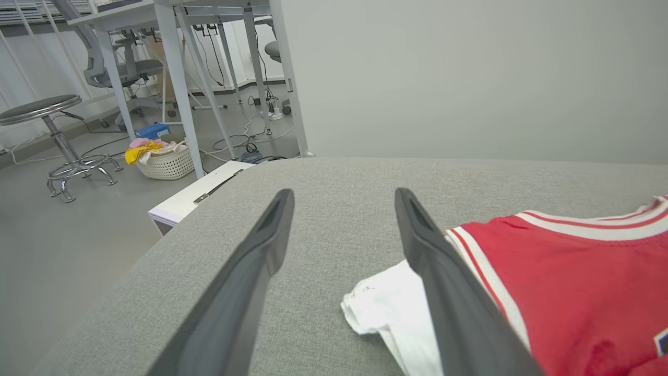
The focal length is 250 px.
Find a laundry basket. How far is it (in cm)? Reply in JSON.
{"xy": [168, 166], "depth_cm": 119.8}
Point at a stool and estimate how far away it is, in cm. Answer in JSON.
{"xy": [80, 165], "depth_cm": 129.9}
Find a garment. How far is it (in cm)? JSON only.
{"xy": [569, 272], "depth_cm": 18.7}
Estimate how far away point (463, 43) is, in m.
0.505
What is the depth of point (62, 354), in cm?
21.4
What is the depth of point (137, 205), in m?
1.135
